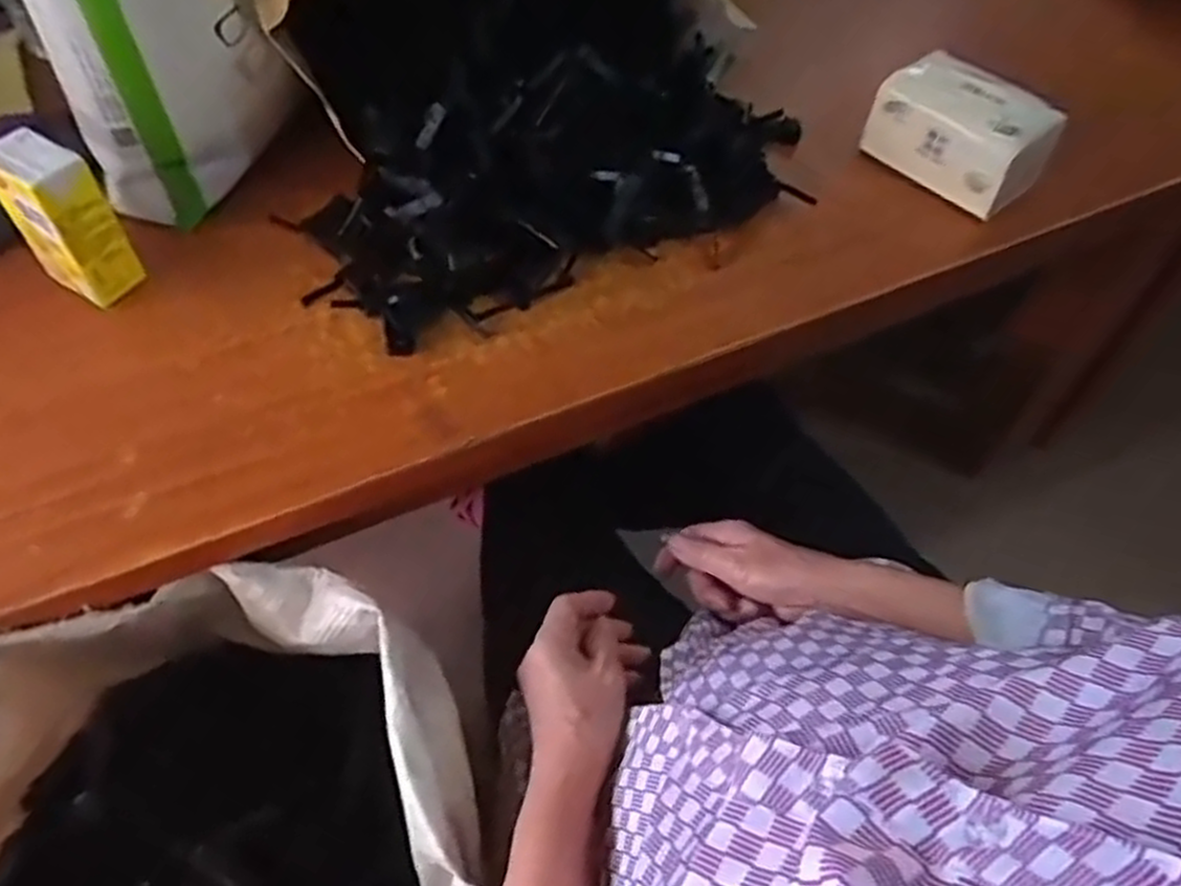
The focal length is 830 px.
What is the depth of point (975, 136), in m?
0.666
